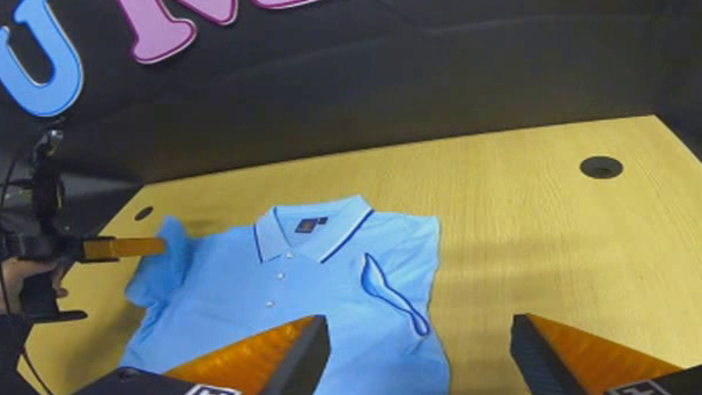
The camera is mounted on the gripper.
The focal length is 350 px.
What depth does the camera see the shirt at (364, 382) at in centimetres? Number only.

27.5

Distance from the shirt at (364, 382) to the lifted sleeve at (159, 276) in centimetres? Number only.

37.8

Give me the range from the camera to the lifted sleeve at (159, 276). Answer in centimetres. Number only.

47.4

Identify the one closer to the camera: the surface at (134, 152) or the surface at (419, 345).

surface at (419, 345)

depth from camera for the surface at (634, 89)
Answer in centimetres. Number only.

39.2

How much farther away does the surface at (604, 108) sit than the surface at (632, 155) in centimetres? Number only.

6.7

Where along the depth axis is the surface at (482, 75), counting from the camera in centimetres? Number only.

44.2

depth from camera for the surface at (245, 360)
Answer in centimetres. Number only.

10.6

